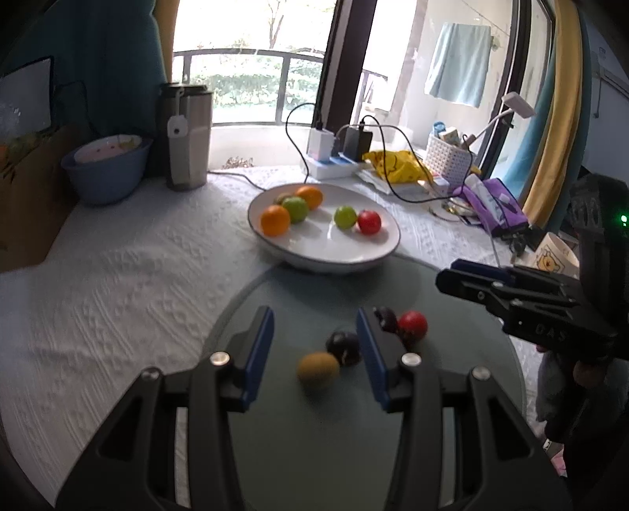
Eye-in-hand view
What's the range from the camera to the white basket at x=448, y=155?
44 cm
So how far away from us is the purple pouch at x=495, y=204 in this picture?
38 cm
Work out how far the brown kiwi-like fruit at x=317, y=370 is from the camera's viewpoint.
14 cm
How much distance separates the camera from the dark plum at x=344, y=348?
16 cm
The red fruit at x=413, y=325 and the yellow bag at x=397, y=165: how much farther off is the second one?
23 cm
